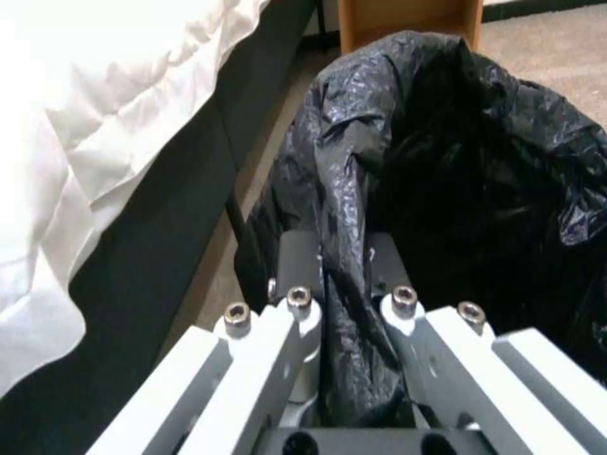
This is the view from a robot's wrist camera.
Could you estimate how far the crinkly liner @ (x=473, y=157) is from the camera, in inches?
6.9in.

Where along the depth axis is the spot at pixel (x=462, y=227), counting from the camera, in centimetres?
About 19.2cm.

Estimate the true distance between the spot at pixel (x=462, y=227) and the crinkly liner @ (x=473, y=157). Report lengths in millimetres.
My estimate is 35mm.

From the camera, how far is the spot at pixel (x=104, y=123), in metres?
Depth: 0.222m.

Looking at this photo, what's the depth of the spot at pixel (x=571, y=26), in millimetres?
Estimated at 1030mm.

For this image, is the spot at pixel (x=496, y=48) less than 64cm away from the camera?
no

